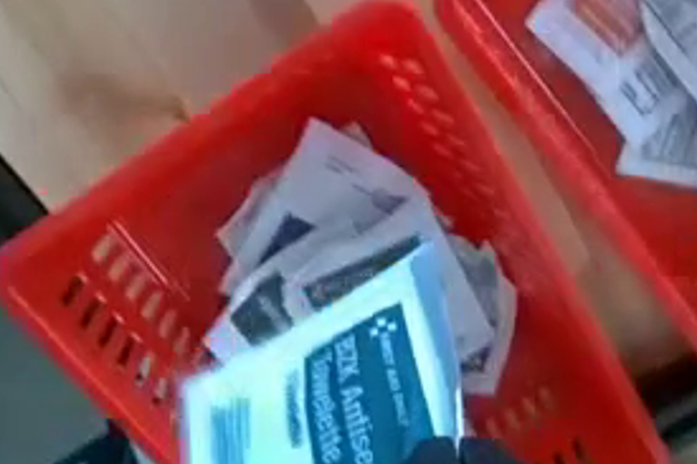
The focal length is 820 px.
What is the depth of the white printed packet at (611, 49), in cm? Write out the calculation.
Real size ≈ 2.2 cm
Edge pixels: (578, 78), (642, 23)
Size in pixels = √((642 − 578)² + (78 − 23)²) = 84 px
Distance = focal length × real size ÷ size in pixels = 820 × 2.2 ÷ 84 = 21.5 cm
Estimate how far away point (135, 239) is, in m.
0.23
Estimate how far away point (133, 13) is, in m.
0.22
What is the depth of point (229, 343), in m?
0.24
